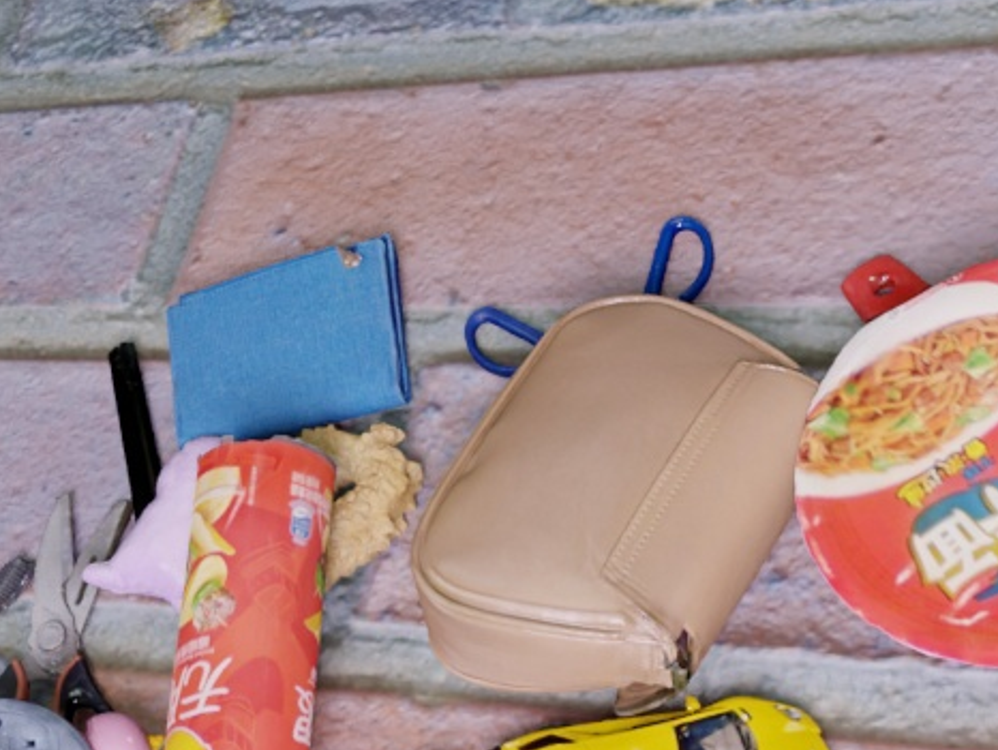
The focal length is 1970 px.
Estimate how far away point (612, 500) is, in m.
0.841
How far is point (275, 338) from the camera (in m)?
1.048
